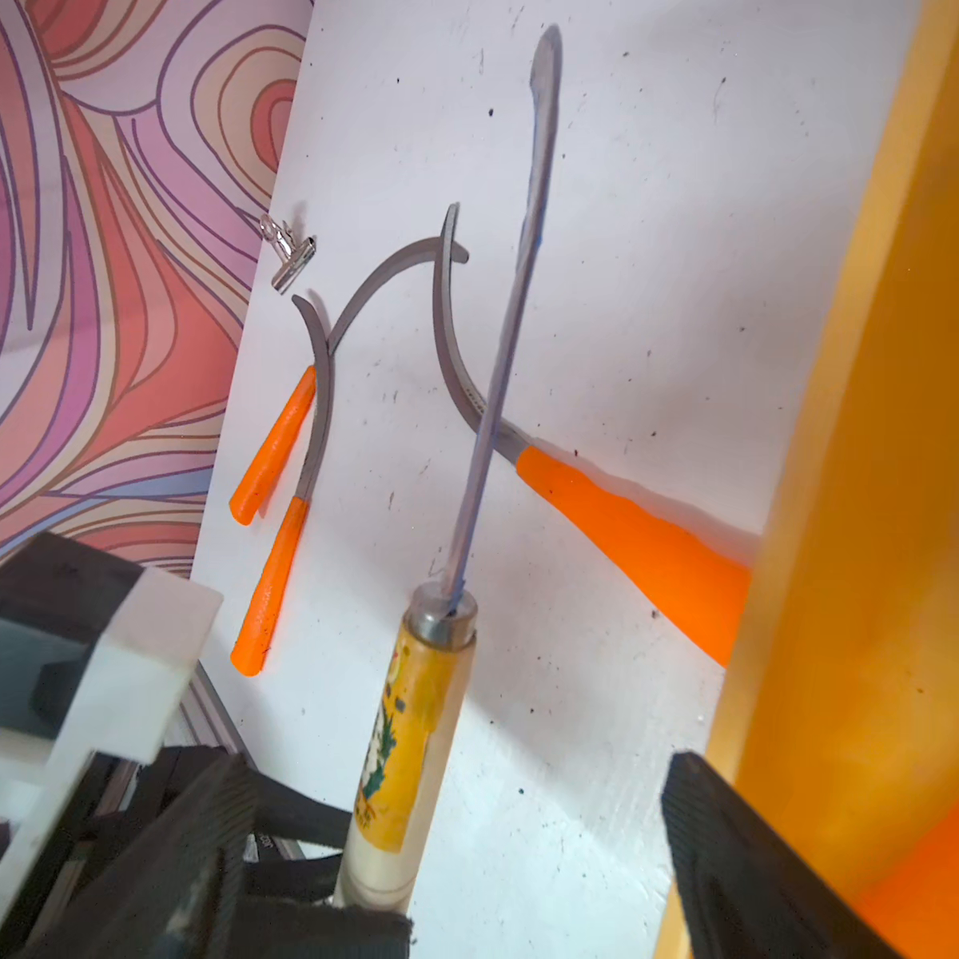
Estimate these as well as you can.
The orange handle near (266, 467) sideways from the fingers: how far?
left by 16.8cm
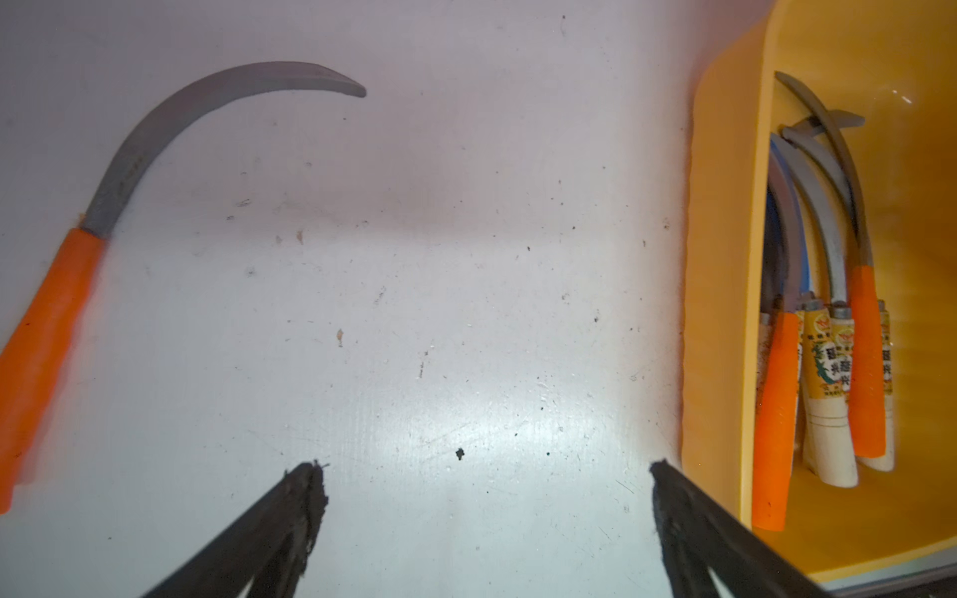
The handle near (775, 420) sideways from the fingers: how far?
right by 21.1cm
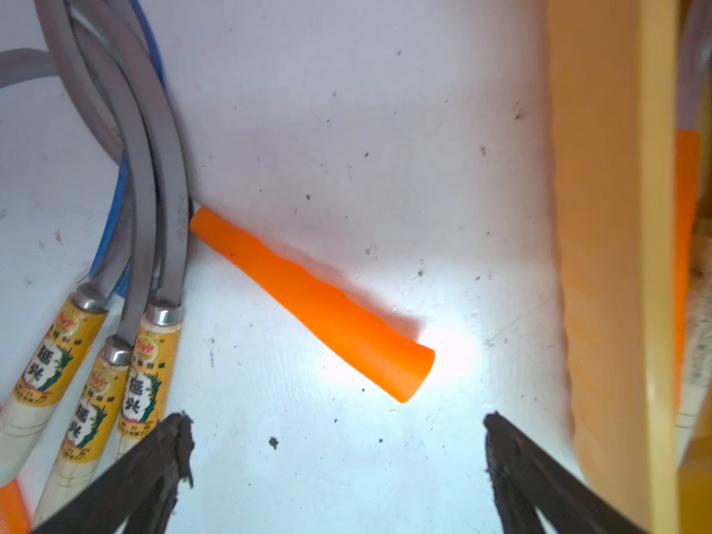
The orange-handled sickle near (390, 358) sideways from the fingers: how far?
right by 3.1cm
